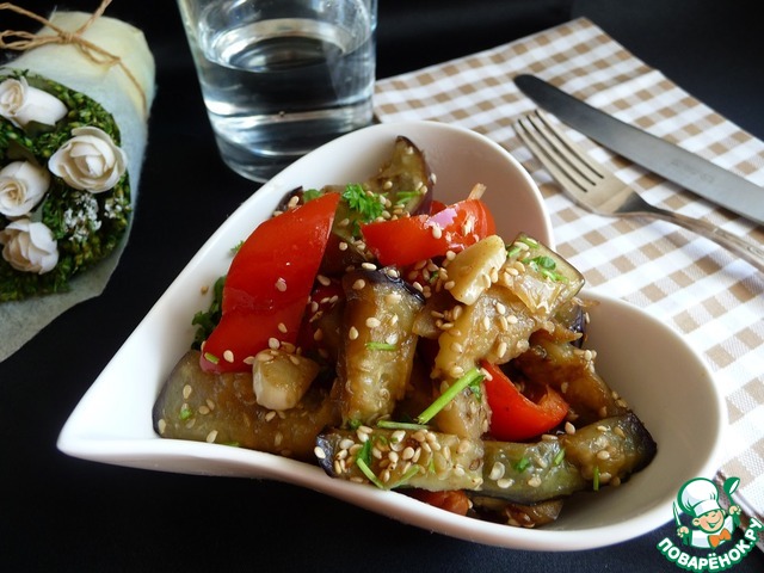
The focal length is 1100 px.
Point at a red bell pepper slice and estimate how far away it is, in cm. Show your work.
Location: (269, 284)
Edges: (216, 370), (328, 193)
Size in pixels = sqrt((328 - 216)^2 + (370 - 193)^2) = 209 px
Actual size ≈ 5.8 cm
Distance = focal length * actual size / size in pixels = 1100 * 5.8 / 209 = 30.5 cm
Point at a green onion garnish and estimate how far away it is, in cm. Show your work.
Location: (449, 395)
Edges: (418, 421), (479, 370)
Size in pixels = sqrt((479 - 418)^2 + (421 - 370)^2) = 80 px
Actual size ≈ 2.0 cm
Distance = focal length * actual size / size in pixels = 1100 * 2.0 / 80 = 27.5 cm
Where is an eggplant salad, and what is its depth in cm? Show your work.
Location: (407, 355)
Edges: (214, 294), (647, 430)
Size in pixels = sqrt((647 - 214)^2 + (430 - 294)^2) = 454 px
Actual size ≈ 12.1 cm
Distance = focal length * actual size / size in pixels = 1100 * 12.1 / 454 = 29.3 cm
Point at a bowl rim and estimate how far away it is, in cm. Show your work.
Location: (314, 479)
Edges: (90, 388), (715, 455)
Size in pixels = sqrt((715 - 90)^2 + (455 - 388)^2) = 629 px
Actual size ≈ 15.8 cm
Distance = focal length * actual size / size in pixels = 1100 * 15.8 / 629 = 27.6 cm
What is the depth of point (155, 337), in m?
0.312
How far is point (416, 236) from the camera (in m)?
0.302
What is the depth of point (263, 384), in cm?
28.6
